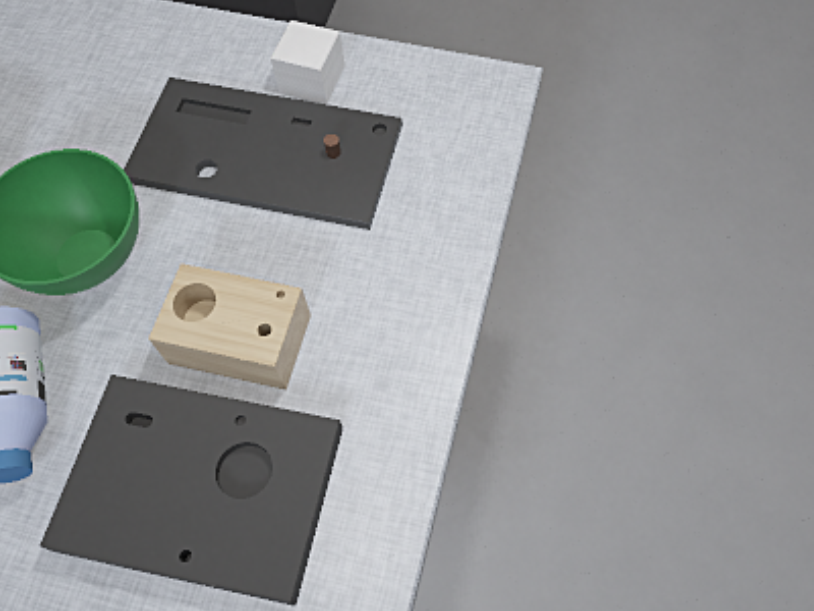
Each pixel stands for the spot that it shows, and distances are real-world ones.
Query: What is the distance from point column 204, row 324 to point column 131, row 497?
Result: 12.6 centimeters
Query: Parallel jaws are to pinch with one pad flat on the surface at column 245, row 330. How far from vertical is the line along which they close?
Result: 0°
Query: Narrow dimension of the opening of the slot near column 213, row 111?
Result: 1.6 centimeters
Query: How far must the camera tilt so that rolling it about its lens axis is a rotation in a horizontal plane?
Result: 26°
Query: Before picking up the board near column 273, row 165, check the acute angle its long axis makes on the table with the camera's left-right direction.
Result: 14°
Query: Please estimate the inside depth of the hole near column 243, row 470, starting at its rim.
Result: 1.0 centimeters
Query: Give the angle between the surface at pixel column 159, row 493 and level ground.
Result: 0°
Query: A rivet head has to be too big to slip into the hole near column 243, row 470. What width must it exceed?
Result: 3.9 centimeters
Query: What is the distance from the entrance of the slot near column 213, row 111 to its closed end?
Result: 0.6 centimeters
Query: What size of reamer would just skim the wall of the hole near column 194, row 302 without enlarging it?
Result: 3.1 centimeters
